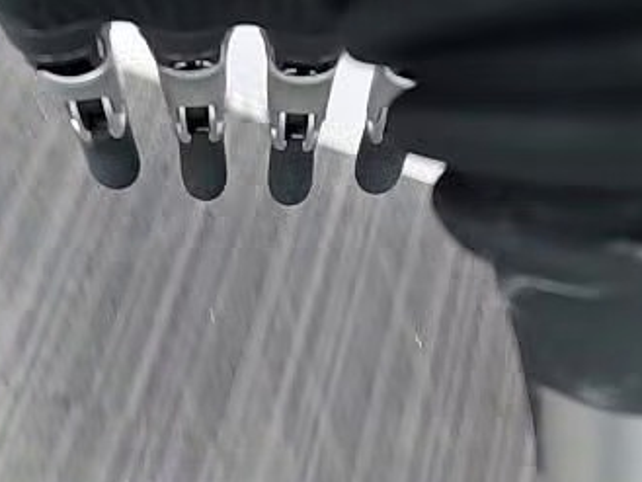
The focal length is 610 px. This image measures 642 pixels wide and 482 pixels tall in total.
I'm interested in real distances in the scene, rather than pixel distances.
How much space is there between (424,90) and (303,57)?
0.070 m

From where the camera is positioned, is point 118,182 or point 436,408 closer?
point 118,182

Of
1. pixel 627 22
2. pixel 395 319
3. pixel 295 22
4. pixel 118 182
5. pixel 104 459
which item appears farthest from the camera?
pixel 395 319

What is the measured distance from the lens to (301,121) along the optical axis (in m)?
0.165

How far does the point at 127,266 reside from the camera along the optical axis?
0.656 metres

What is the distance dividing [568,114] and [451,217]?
23 millimetres

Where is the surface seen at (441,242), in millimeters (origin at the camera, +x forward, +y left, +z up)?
(742, -146, -5)

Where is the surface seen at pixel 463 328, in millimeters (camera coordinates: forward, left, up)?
(709, -167, -104)

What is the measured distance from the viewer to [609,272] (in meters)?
0.047

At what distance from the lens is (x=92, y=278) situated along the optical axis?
0.644 meters

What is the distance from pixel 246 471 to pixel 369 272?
0.264 meters

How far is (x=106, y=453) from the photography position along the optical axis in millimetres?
585

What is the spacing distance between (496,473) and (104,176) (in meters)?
0.609

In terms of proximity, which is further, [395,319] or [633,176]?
[395,319]

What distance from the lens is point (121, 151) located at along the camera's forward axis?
16.9 cm

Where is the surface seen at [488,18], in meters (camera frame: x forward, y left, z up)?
(0.051, -0.013, 0.017)

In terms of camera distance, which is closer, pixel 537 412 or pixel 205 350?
pixel 537 412

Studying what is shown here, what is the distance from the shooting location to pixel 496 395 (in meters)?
0.688

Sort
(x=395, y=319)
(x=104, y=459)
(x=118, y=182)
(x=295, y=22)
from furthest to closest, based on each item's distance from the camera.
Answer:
1. (x=395, y=319)
2. (x=104, y=459)
3. (x=118, y=182)
4. (x=295, y=22)

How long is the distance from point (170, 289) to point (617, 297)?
639 mm

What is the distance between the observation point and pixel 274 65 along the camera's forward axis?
0.142 meters

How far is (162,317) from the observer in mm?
644

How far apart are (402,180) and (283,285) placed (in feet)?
0.669
